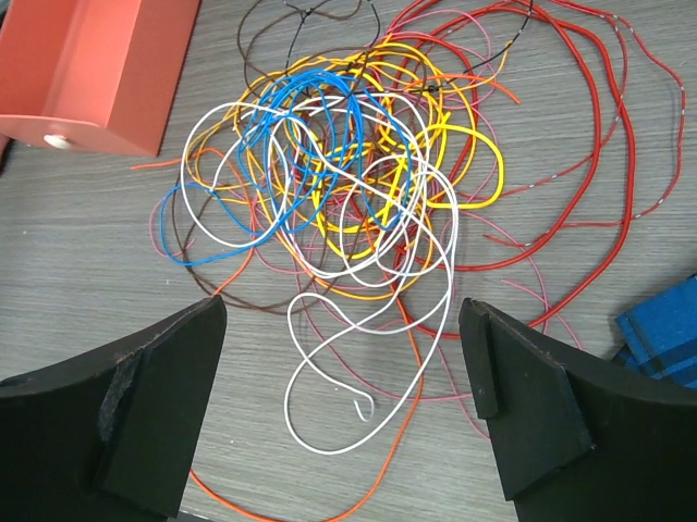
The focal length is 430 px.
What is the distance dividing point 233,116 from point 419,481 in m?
0.32

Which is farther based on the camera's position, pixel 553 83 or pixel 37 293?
pixel 37 293

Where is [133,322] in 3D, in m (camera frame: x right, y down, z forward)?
(-0.188, 0.054, 0.368)

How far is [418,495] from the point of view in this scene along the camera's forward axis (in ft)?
0.87

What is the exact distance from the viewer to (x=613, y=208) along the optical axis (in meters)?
0.26

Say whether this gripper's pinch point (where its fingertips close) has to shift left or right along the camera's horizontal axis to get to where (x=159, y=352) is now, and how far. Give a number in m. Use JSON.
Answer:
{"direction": "left", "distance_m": 0.042}

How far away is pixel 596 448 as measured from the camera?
0.234 feet

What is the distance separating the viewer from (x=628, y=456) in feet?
0.21

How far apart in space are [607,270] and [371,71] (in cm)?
21.9

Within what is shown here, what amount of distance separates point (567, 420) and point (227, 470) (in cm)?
29.5

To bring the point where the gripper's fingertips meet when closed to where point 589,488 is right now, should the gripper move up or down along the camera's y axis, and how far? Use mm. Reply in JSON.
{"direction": "down", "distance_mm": 22}

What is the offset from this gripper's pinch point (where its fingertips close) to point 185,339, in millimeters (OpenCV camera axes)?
(-42, 4, -34)

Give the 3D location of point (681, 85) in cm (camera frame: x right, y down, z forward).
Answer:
(19.8, -10.5, 25.3)

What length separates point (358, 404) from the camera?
0.29 meters

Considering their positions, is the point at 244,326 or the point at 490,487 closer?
the point at 490,487

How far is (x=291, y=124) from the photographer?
12.97 inches

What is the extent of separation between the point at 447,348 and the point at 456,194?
0.342 ft

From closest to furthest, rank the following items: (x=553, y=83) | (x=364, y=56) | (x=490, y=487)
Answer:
1. (x=490, y=487)
2. (x=553, y=83)
3. (x=364, y=56)

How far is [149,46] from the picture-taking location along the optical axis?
363 millimetres

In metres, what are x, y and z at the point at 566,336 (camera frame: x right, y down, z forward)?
(0.130, 0.046, 0.254)

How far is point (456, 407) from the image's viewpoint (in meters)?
0.27

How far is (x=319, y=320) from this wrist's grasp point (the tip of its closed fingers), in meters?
0.16

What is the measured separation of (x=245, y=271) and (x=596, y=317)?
0.808 feet

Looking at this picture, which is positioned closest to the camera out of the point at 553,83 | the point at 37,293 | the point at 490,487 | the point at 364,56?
the point at 490,487

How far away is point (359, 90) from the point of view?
327 millimetres

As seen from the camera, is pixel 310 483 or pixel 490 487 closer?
pixel 490 487

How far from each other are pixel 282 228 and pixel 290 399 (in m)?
0.13
